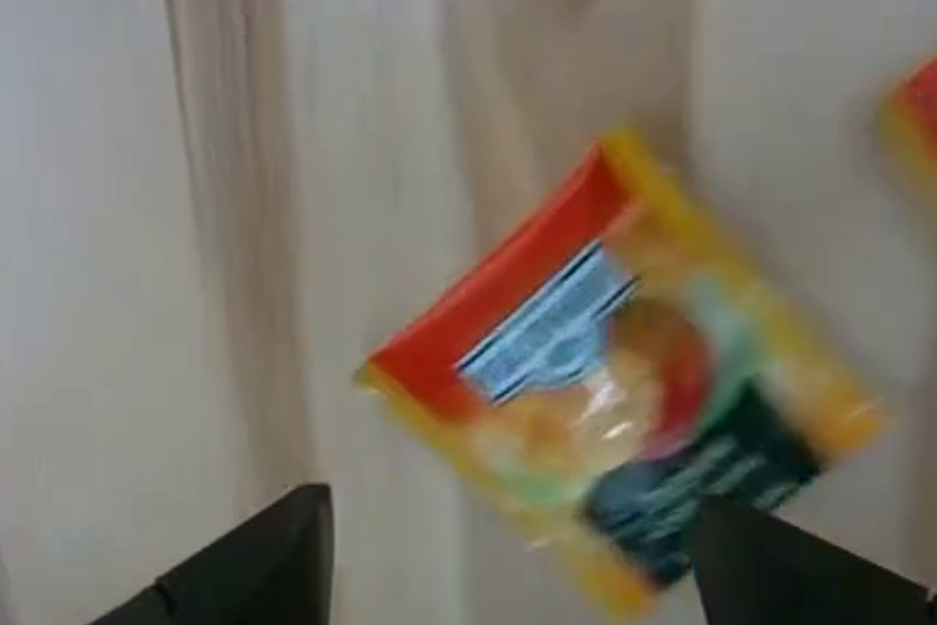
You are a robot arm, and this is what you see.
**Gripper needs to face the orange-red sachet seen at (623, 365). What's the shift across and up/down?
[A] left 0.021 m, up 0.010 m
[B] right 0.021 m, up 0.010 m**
B

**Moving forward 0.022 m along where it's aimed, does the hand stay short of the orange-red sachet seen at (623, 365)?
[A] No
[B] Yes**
B

